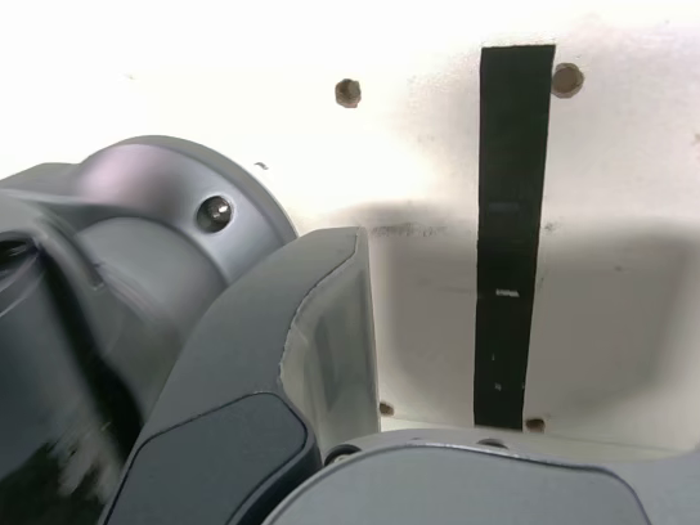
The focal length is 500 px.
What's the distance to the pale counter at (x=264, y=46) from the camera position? roughly 0.159 metres
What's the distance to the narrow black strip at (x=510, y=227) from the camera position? roughly 0.166 metres
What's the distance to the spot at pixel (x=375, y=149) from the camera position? roughly 0.165 metres
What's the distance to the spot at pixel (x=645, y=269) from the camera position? roughly 0.161 metres
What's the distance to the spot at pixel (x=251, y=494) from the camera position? roughly 0.061 metres
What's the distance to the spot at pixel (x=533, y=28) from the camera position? roughly 0.137 metres
